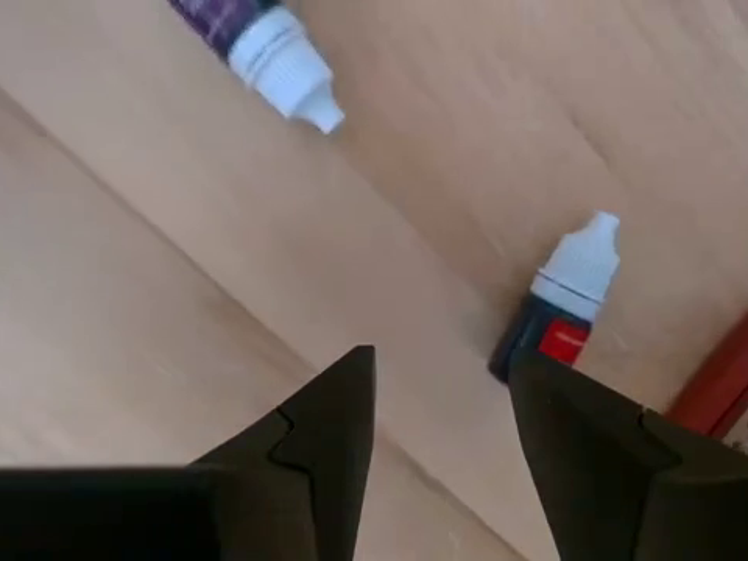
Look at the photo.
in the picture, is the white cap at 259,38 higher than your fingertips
Yes
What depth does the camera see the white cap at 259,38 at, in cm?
Around 10.9 cm
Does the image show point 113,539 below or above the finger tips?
Below
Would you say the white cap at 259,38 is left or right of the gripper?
Left
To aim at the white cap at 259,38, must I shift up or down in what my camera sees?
Up
